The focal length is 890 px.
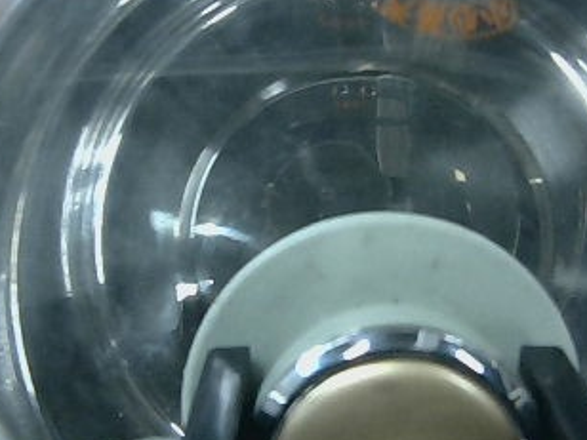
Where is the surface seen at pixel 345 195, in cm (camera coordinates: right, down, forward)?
(1.4, -0.6, 22.9)

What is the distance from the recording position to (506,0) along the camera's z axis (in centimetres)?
21.2

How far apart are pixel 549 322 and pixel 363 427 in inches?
1.96

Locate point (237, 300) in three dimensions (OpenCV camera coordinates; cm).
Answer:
(-1.0, 1.5, 16.4)

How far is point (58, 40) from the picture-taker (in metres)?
0.204

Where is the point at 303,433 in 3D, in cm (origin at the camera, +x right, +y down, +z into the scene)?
(0.2, 3.3, 13.9)

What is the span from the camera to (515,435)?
0.139m

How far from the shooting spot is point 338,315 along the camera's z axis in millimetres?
154

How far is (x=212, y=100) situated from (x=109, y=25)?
35 mm

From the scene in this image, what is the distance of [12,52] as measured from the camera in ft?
0.656

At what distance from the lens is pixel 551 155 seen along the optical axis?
0.739ft

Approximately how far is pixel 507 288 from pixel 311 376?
0.152 feet

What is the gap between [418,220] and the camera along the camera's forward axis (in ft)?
0.549

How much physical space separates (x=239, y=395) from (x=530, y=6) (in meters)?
0.124

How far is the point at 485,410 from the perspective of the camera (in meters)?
0.139

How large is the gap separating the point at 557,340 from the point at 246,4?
0.109 m

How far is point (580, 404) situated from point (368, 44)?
0.122 meters

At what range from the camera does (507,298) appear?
0.165 meters
